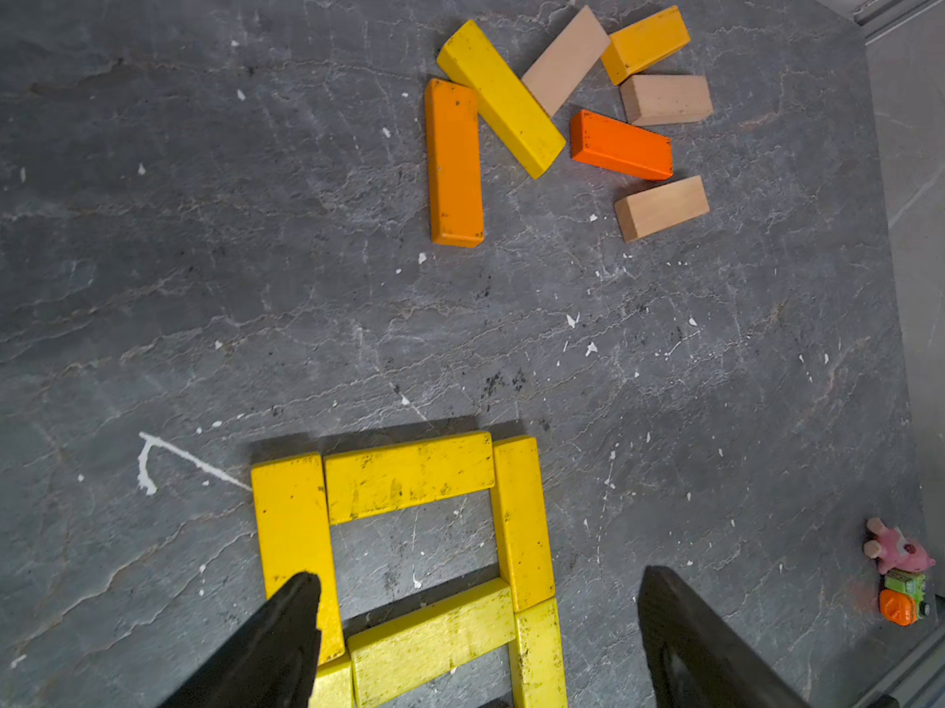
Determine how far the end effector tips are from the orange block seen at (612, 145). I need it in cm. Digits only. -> 30.0
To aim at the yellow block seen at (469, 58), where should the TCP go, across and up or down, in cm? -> left 0.7; up 12.6
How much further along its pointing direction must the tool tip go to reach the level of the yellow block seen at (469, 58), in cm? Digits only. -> 24.2
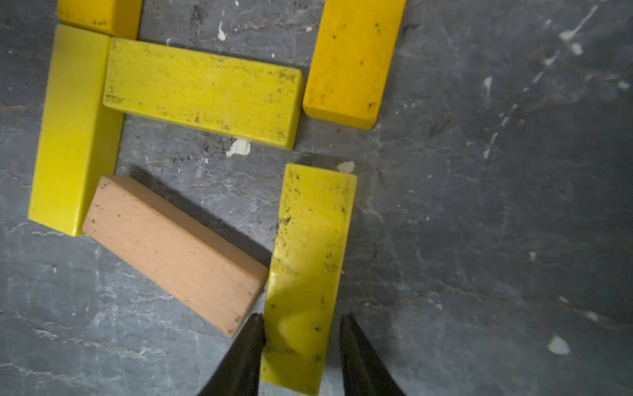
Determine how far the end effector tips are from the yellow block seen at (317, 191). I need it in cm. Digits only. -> 5.4
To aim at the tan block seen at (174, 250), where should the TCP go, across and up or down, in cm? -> left 5.9; up 2.4
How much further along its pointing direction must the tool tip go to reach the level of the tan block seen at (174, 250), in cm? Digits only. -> 1.6
